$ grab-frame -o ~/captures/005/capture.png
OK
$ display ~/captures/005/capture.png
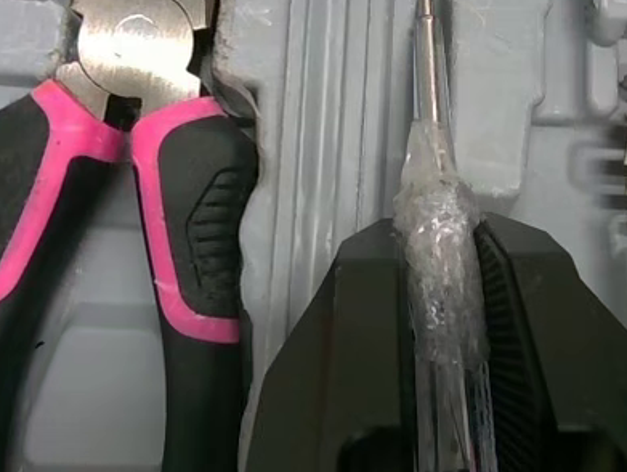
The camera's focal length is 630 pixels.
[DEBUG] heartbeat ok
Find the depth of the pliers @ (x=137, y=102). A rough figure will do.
123 millimetres
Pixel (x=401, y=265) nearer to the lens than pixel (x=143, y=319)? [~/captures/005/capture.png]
yes
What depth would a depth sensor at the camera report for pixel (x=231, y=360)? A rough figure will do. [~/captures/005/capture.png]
117 millimetres
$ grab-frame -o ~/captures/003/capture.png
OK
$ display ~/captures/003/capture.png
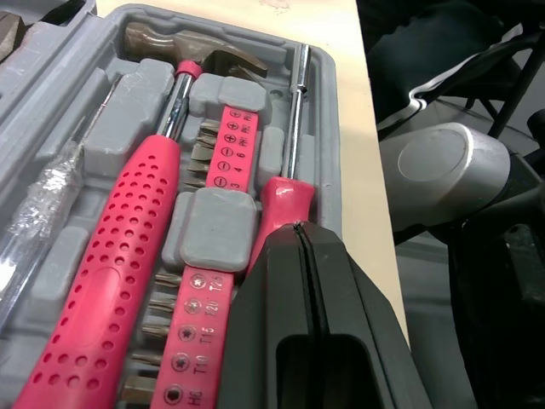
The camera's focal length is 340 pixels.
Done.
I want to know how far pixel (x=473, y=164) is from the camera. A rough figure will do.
254 millimetres
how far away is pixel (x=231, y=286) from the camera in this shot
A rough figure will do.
102 millimetres
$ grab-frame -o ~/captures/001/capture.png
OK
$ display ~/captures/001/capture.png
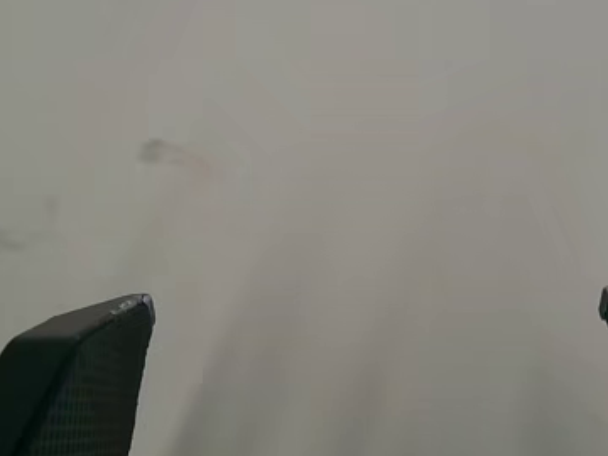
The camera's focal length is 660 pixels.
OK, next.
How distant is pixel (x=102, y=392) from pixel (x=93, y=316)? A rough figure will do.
10 millimetres
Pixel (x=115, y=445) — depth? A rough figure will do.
84 millimetres
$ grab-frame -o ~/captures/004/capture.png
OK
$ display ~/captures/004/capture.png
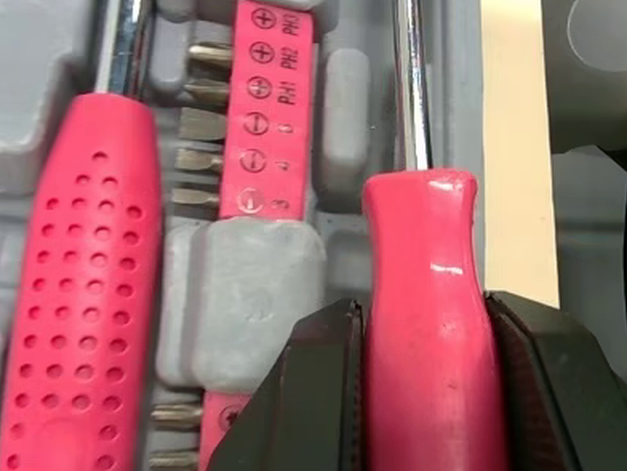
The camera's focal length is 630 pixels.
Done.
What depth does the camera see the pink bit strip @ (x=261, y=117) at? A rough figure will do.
122 millimetres
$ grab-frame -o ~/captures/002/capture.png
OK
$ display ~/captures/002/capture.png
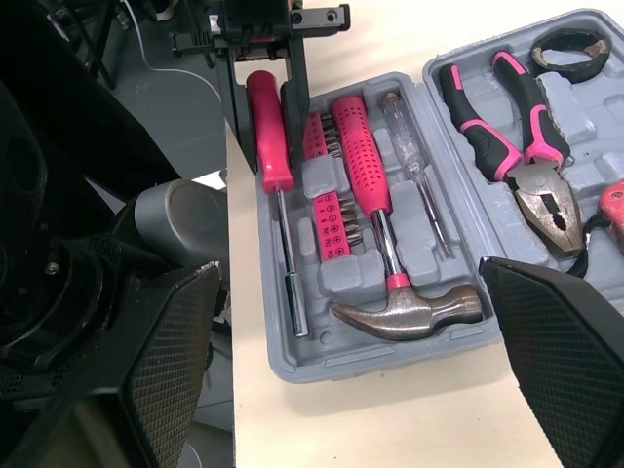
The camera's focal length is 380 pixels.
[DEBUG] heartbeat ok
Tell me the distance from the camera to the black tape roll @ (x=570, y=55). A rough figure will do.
249 millimetres
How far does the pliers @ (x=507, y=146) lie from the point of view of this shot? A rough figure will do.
214 millimetres
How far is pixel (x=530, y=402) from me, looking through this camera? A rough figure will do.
80 millimetres
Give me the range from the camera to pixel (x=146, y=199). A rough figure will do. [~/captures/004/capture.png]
115 millimetres
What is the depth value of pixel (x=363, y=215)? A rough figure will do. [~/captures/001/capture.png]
176 millimetres
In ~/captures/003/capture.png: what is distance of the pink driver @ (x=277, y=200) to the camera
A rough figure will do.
115 millimetres
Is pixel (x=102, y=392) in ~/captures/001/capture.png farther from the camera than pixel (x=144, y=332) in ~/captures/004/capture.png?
no
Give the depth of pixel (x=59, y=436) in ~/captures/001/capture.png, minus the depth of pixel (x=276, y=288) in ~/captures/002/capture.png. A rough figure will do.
-151 millimetres
